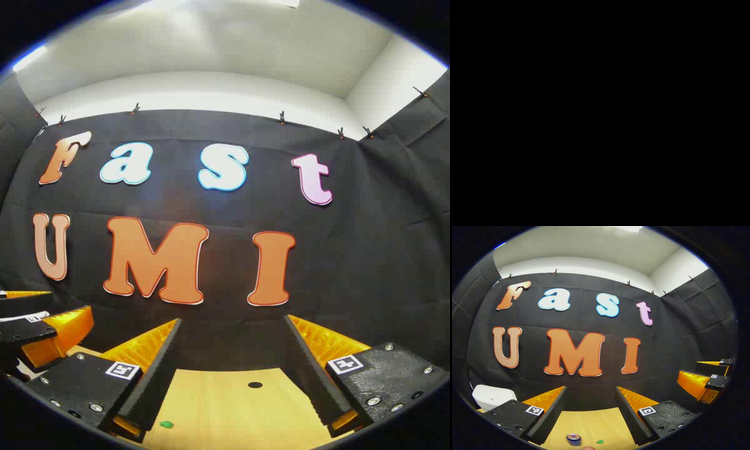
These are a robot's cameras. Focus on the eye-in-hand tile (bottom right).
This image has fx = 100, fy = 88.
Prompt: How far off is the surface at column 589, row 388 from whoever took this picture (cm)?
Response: 55.2 centimetres.

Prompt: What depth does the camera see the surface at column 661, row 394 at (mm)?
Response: I'd estimate 477 millimetres.

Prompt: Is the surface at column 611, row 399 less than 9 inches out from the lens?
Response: nope

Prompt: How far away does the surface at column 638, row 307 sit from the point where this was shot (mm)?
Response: The camera is 706 millimetres from the surface at column 638, row 307.

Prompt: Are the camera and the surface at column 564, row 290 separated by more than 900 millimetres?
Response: nope

